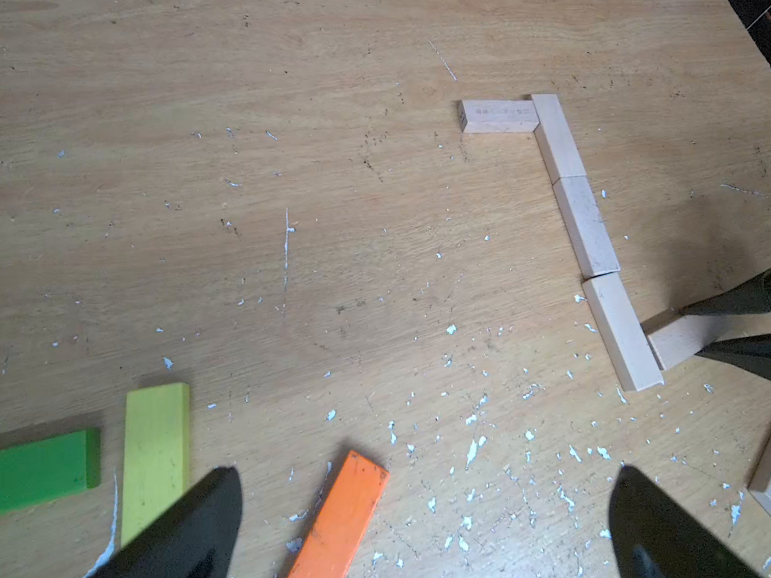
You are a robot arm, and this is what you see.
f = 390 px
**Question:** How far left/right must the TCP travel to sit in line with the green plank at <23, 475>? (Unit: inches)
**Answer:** From here, 8.1 inches left.

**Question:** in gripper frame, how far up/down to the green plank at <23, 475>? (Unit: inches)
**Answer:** Move the gripper 3.7 inches down.

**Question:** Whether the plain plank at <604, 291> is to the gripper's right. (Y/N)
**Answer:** Y

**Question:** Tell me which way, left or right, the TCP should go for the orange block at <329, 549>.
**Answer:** I'd say left.

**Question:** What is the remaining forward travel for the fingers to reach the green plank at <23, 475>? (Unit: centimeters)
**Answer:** Approx. 7.1 centimeters.

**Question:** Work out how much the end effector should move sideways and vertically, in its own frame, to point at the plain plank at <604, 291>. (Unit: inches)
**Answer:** Shift 6.3 inches right and 3.0 inches down.

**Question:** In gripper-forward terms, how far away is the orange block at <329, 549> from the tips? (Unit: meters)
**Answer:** 0.067 meters from the fingertips.

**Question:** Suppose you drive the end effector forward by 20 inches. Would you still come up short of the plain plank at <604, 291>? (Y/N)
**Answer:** N

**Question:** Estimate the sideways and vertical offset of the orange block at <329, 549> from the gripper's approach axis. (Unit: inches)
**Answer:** Go 2.0 inches left and 5.8 inches down.

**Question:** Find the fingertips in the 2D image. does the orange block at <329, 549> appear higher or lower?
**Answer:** In the 2D image, the orange block at <329, 549> appears lower than the fingertips.

